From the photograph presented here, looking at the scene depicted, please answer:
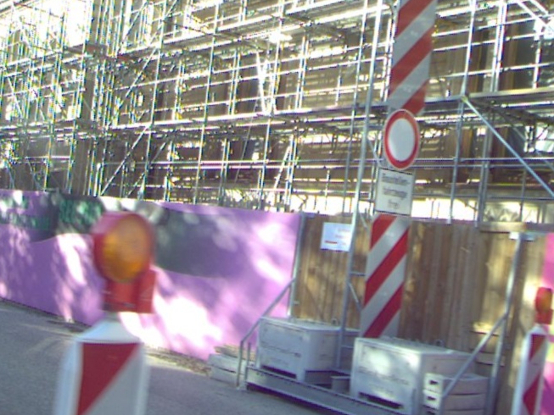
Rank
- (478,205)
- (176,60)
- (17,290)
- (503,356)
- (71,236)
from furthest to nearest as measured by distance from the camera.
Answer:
1. (176,60)
2. (478,205)
3. (17,290)
4. (71,236)
5. (503,356)

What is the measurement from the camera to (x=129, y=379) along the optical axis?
28.7 ft

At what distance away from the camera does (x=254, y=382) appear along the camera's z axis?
29.6 ft

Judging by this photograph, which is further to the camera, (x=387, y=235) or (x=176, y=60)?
(x=176, y=60)

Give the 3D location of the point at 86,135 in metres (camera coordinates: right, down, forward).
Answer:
(-4.98, -1.79, 21.80)

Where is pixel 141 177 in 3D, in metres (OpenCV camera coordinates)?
(-4.09, -0.85, 24.99)

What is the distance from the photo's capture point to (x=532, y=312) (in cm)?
766

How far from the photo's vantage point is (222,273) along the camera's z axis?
1080cm

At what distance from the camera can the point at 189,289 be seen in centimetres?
1120

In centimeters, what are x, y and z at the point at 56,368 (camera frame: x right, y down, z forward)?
(-235, 165, 875)

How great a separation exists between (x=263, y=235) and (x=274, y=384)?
2.16 meters

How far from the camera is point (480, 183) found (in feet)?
44.7

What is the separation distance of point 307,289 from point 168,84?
15487 mm

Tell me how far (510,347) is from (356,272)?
2150mm

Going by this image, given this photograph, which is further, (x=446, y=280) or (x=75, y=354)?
(x=75, y=354)

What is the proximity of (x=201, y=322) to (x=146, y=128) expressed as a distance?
11922mm

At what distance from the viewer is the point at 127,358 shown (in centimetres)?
1024

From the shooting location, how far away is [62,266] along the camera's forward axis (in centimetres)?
1369

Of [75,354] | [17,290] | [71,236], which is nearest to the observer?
[75,354]

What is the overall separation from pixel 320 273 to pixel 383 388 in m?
2.11

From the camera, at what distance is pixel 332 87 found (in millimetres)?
19946

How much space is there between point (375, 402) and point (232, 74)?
1644cm
